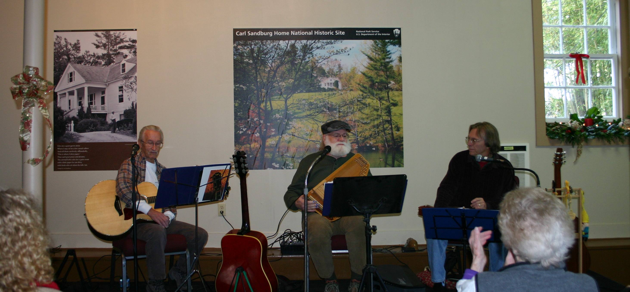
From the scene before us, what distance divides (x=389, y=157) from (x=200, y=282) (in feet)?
7.56

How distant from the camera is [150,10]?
408 cm

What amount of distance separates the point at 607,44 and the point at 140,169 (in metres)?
5.32

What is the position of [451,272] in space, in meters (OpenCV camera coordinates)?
(1.30, 1.20, 3.56)

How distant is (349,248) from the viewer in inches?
122

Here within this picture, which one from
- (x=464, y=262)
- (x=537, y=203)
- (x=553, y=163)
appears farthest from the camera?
(x=553, y=163)

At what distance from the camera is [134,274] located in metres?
2.71

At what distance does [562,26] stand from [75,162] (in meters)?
5.71

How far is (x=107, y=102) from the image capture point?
402 centimetres

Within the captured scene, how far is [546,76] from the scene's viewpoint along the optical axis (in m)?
4.41

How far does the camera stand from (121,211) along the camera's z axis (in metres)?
3.04

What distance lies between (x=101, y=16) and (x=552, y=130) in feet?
16.8

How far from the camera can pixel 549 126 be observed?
4.22 metres

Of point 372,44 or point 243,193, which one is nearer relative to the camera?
point 243,193

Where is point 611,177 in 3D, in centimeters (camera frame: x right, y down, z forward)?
(335, 35, 422)

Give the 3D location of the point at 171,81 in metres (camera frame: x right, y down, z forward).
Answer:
(-1.56, -0.70, 4.07)

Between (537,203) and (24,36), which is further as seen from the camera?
(24,36)

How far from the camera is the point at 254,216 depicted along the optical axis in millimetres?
4043

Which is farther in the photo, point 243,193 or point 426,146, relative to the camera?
point 426,146

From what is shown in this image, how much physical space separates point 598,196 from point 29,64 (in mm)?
5943

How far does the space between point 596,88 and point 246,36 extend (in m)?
4.12

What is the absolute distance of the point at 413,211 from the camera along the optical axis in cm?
414

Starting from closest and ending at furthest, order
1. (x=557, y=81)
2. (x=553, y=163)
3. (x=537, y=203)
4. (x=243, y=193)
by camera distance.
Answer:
(x=537, y=203), (x=243, y=193), (x=553, y=163), (x=557, y=81)
